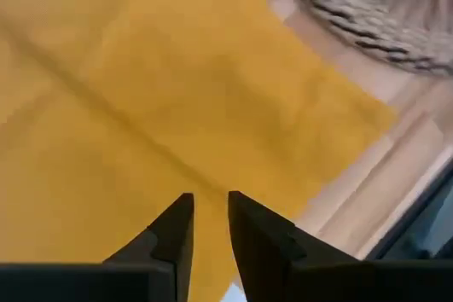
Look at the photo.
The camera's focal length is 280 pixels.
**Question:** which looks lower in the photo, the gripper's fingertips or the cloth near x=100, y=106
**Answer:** The gripper's fingertips.

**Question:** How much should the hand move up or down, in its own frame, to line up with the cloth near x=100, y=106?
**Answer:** Up 2.7 cm.

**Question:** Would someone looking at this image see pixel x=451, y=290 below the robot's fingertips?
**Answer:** Yes.

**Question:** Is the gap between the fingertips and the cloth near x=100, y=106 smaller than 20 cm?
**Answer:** Yes.

